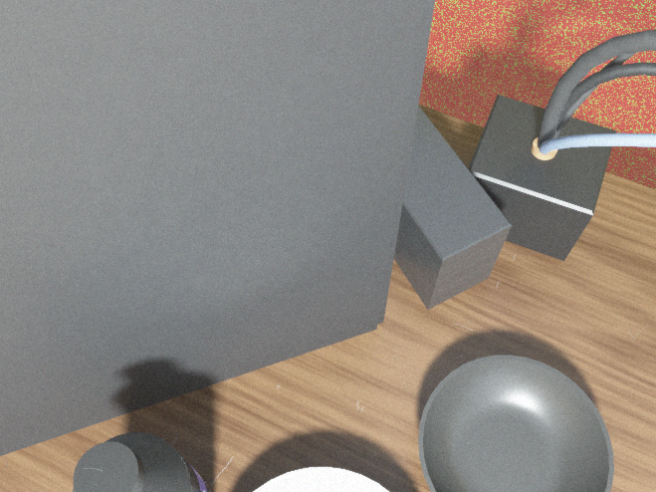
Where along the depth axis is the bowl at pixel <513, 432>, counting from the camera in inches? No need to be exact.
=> That's 18 inches.
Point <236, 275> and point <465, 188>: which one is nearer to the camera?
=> Point <236, 275> is closer to the camera.
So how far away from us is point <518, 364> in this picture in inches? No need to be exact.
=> Maybe 18 inches.
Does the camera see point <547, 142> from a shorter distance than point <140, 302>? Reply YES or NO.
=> NO
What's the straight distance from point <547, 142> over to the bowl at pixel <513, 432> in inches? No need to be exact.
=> Roughly 8 inches in a straight line.
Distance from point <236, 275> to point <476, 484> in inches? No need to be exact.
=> roughly 9 inches
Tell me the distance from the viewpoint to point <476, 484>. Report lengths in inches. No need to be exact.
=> Depth: 18 inches.
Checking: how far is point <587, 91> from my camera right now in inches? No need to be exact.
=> Roughly 17 inches.
